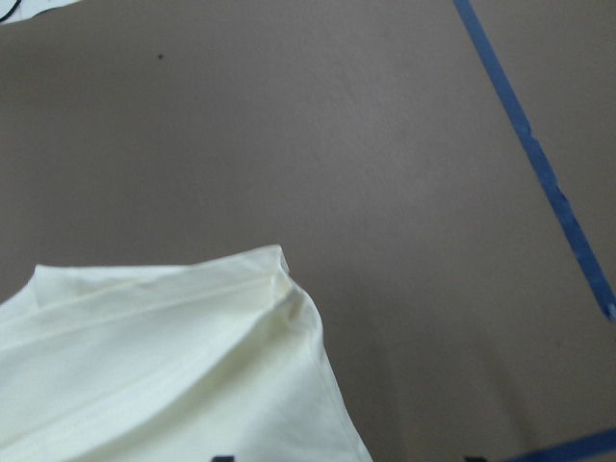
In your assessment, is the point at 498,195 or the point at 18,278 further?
the point at 18,278

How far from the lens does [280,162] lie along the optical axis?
291mm

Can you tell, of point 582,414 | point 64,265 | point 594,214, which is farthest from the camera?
point 64,265

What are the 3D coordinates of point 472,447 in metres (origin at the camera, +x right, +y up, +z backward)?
(0.085, -0.113, -0.232)

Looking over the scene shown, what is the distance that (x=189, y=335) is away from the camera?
26.5 centimetres

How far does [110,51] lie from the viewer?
0.333m

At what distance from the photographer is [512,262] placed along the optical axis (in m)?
0.255

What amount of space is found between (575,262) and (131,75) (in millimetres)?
317

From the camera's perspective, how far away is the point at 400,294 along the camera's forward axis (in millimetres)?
258

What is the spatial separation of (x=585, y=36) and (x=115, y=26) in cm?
33.4

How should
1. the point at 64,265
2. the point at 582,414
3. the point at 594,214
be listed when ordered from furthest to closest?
1. the point at 64,265
2. the point at 594,214
3. the point at 582,414

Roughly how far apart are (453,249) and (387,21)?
0.168m

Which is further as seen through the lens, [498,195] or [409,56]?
[409,56]

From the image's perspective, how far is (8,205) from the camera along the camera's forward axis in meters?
0.305

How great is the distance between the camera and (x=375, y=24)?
311 millimetres

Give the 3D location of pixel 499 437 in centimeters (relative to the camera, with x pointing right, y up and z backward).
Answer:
(9.9, -10.8, -23.1)

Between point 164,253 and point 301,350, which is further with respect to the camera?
point 164,253

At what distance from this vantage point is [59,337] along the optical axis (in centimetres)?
27.4

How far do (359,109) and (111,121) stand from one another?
0.175 metres

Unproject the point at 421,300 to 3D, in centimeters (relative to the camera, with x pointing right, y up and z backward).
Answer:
(6.4, -4.1, -25.6)

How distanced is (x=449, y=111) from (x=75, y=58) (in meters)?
0.276

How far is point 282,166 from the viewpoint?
0.290m

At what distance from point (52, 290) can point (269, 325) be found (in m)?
0.144
